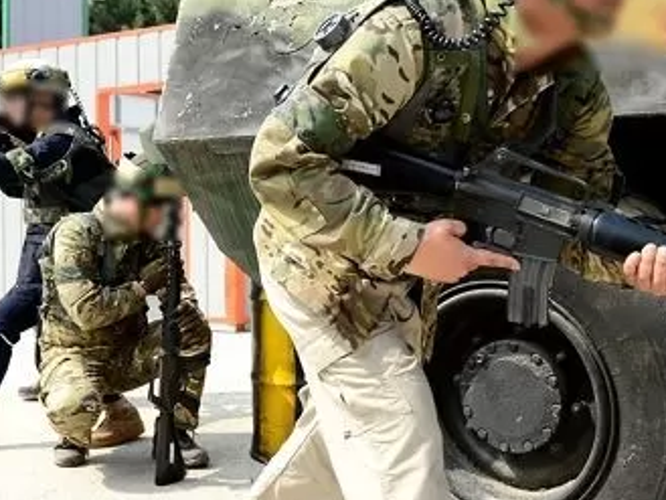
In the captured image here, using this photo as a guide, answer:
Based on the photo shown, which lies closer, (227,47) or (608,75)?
(608,75)

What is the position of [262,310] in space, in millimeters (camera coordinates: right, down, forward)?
(-215, 187, 3725)

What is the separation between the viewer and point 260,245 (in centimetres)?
232

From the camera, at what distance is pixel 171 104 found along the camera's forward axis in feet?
11.2

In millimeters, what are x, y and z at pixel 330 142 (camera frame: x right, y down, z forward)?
(-2, -179, 2005)

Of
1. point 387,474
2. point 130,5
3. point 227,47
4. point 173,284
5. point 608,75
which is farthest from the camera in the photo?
point 130,5

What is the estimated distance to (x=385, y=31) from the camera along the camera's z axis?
201cm

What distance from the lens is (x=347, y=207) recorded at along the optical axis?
78.9 inches

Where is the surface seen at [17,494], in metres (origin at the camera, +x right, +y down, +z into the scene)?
(-1.02, 0.80, 4.01)

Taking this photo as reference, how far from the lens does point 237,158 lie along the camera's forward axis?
10.7 feet

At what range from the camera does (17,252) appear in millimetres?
11817

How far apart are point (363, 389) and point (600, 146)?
2.26ft

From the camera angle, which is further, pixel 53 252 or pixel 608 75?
pixel 53 252

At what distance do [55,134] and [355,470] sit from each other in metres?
3.26

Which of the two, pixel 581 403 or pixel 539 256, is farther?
pixel 581 403

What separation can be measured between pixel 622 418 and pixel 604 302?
25cm

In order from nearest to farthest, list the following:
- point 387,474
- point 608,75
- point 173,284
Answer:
point 387,474 < point 608,75 < point 173,284

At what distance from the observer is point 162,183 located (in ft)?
13.4

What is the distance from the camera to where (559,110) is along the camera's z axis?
2267 mm

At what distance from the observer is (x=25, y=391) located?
5928mm

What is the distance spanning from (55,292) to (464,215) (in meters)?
2.66

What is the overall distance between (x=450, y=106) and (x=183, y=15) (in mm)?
1634

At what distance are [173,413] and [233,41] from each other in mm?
1418
